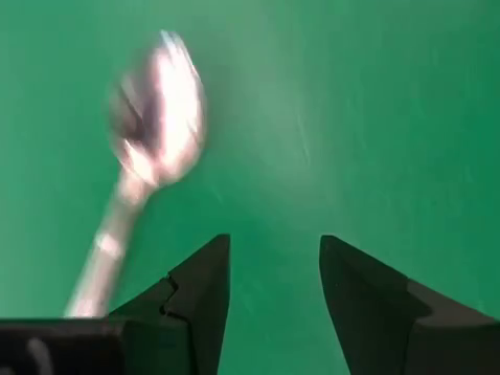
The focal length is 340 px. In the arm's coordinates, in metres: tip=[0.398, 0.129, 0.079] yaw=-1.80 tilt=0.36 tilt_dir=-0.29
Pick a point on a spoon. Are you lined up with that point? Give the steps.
Spoon: pixel (157, 128)
Going straight down, the gripper lands at: (258, 223)
Gap right in the image ≈ -0.060 m
Gap up in the image ≈ 0.056 m
Image right, in the arm's axes = (cos(yaw), sin(yaw)) = (cos(-1.80), sin(-1.80)) = (-0.227, -0.974)
Image up, in the arm's axes = (-sin(yaw), cos(yaw)) = (0.974, -0.227)
Move = gap right * image right + gap up * image up = -0.060 * (-0.227, -0.974) + 0.056 * (0.974, -0.227) = (0.068, 0.046) m
Goal = tip + move = (0.398, 0.129) + (0.068, 0.046) = (0.466, 0.175) m
Length of the move = sqrt(0.068^2 + 0.046^2) = 0.082 m
Lined up (within 0.02 m)? 0.082 >= 0.02, so no
